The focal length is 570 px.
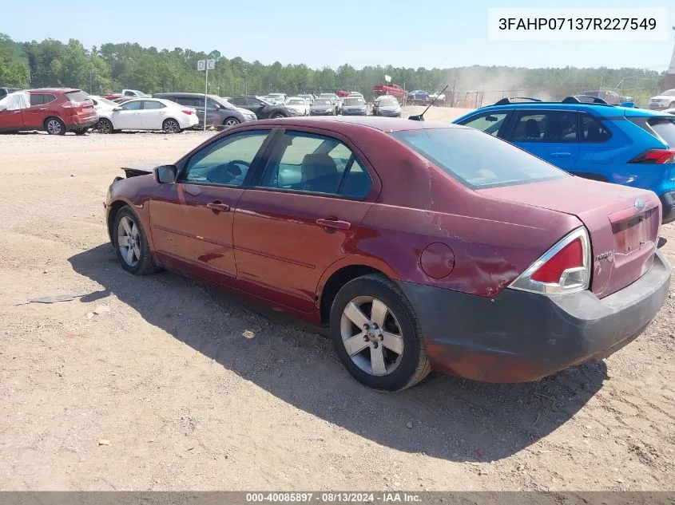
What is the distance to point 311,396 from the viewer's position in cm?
339

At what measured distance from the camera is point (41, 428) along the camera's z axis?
9.86 feet

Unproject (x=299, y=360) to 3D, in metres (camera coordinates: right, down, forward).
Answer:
(-0.25, 0.73, 3.83)

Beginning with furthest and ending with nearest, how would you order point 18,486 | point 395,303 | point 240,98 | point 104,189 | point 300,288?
1. point 240,98
2. point 104,189
3. point 300,288
4. point 395,303
5. point 18,486

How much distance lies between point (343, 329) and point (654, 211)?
6.58 feet

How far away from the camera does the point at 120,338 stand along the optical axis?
4.10 metres

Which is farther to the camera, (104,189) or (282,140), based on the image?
(104,189)

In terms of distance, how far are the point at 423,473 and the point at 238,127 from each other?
9.60ft

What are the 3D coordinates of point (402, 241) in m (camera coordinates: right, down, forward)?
(0.35, -0.06, 3.09)

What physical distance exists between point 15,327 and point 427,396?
304cm

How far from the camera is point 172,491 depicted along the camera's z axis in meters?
2.59

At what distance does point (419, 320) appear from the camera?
3047 mm

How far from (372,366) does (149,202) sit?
8.87 feet

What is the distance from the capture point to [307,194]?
3701 millimetres

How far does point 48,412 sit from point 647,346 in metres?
3.93

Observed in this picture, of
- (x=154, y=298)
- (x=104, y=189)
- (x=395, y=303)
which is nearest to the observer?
(x=395, y=303)

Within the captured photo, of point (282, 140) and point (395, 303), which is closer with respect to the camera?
point (395, 303)

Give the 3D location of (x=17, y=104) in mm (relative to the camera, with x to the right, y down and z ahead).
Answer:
(-11225, -5220, 19984)

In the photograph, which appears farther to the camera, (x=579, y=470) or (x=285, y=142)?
(x=285, y=142)

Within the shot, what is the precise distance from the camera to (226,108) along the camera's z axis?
23625mm

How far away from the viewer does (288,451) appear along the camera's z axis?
9.50ft

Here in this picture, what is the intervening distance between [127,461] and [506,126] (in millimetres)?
6360

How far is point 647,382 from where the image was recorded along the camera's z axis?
356 cm
